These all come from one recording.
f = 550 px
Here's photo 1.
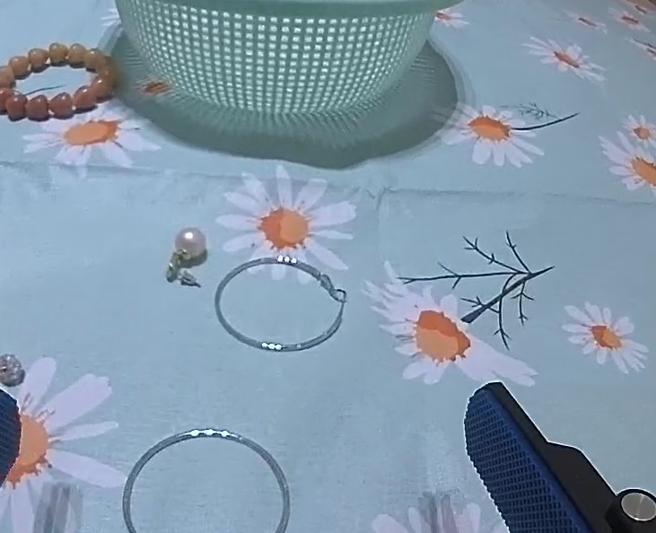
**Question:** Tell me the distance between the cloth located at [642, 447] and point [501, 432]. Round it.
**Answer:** 0.11 m

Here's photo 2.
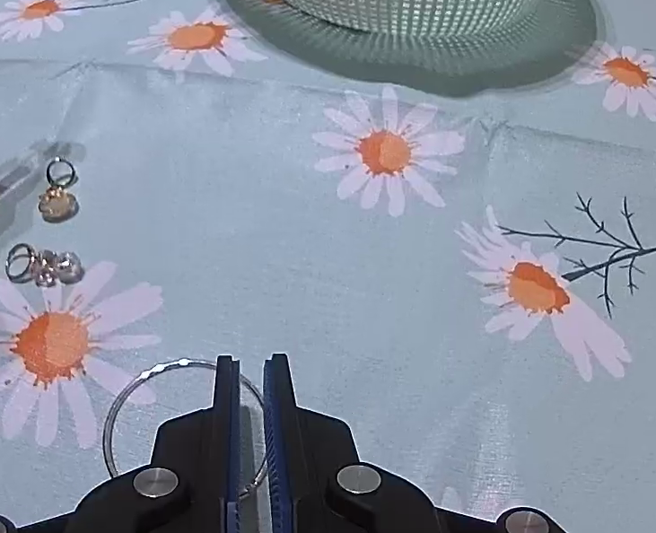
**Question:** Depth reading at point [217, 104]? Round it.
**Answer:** 0.20 m

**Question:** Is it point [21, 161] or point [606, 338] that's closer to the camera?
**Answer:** Point [606, 338]

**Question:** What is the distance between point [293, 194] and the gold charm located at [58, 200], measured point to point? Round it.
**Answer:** 0.08 m

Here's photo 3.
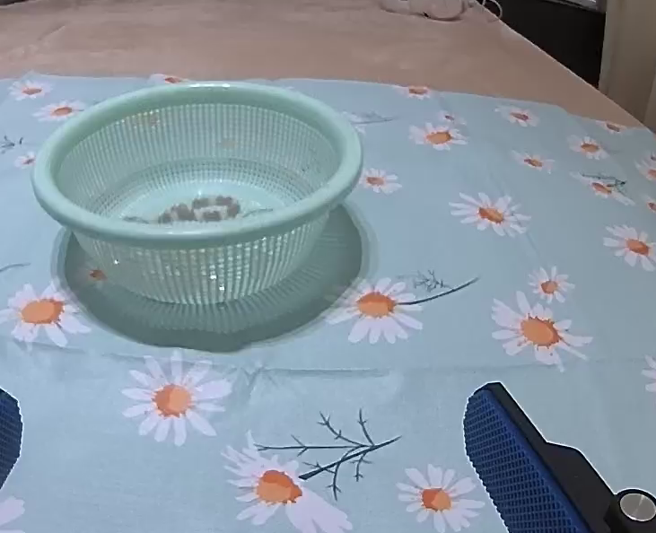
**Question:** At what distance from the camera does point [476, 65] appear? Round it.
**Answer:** 0.81 m

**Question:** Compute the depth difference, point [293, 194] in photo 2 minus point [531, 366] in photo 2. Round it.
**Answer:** 0.03 m

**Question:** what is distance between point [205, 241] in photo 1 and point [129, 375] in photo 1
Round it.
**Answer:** 0.06 m

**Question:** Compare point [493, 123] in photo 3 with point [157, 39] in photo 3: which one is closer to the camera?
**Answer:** Point [493, 123] in photo 3

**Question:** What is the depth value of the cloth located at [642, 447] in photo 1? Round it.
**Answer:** 0.17 m

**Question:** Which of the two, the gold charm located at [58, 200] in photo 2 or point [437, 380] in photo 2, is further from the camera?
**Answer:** The gold charm located at [58, 200] in photo 2

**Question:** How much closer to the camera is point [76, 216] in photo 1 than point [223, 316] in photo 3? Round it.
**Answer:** 0.12 m

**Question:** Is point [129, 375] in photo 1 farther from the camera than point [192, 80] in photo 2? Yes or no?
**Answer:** No

